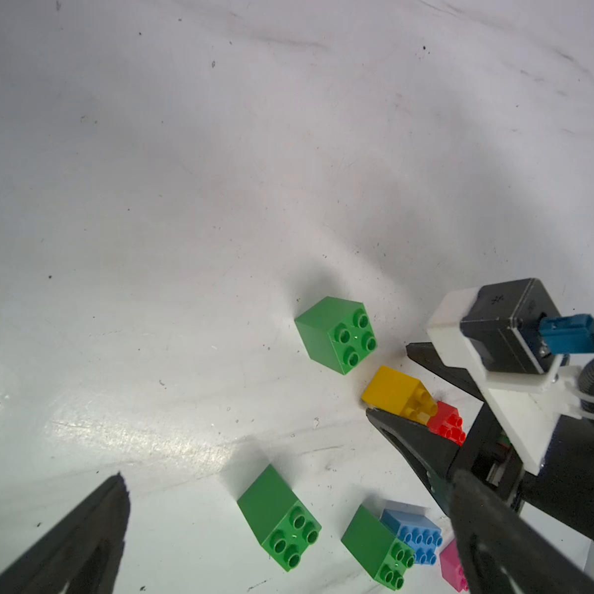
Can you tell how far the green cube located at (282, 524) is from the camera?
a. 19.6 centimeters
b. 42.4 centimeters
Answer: a
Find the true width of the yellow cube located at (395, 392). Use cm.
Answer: 2.9 centimeters
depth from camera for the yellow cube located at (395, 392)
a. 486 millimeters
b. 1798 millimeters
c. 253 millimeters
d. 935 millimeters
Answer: c
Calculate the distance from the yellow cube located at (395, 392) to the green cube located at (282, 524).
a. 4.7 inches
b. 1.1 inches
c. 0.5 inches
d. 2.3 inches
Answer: a
